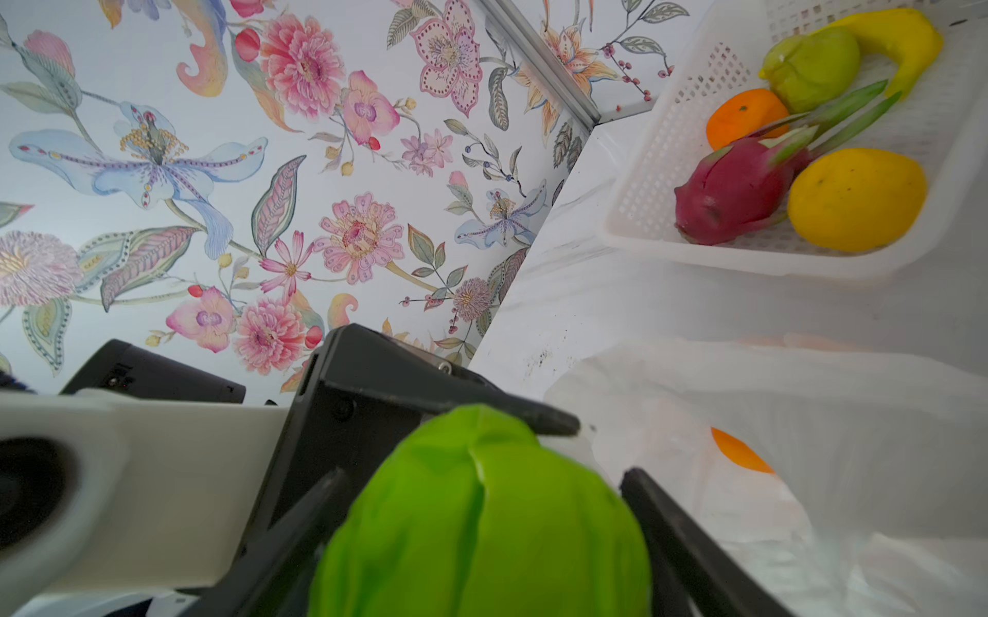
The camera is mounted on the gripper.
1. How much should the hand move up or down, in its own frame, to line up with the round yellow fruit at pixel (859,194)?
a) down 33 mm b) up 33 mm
b
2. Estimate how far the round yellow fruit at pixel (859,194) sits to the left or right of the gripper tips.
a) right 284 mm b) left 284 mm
a
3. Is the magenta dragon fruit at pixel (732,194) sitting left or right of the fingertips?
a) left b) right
b
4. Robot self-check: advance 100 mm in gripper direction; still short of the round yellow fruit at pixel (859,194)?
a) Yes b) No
a
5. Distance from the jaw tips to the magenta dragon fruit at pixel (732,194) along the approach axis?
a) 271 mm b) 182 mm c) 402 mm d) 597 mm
a
